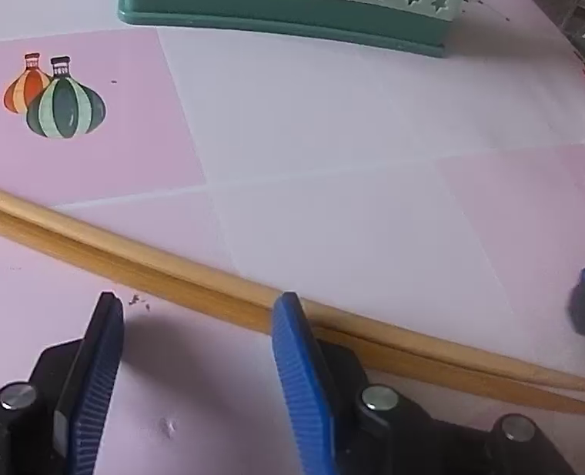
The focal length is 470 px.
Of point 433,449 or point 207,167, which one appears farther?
point 207,167

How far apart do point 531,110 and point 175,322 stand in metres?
0.242

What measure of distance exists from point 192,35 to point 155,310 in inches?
5.36

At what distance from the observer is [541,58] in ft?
0.991

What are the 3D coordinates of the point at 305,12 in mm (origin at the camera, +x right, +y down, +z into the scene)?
(10, -110, 216)

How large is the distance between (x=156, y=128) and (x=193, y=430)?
0.107m

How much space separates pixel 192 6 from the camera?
0.654 ft

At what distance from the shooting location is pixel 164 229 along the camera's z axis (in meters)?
0.145

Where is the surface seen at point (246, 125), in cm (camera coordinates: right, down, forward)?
(-1.7, -4.3, 18.0)

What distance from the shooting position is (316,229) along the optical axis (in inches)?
6.38

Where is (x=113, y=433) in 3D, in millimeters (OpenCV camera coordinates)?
(-43, 51, 108)

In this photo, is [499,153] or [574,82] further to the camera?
[574,82]

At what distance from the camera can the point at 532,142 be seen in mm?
237

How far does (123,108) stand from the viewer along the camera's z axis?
16.6 centimetres

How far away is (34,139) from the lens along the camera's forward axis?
0.147 m

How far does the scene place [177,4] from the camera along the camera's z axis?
0.196 m

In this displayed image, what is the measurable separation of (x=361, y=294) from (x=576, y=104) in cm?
24.7

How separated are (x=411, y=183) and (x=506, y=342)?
7.4 cm

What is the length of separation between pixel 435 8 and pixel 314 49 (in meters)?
0.076

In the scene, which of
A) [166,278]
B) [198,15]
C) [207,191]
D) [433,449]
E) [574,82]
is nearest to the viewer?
[433,449]

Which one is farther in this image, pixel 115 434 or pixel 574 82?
pixel 574 82

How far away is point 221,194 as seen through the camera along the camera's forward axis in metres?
0.158

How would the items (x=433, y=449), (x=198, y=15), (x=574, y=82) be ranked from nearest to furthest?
1. (x=433, y=449)
2. (x=198, y=15)
3. (x=574, y=82)
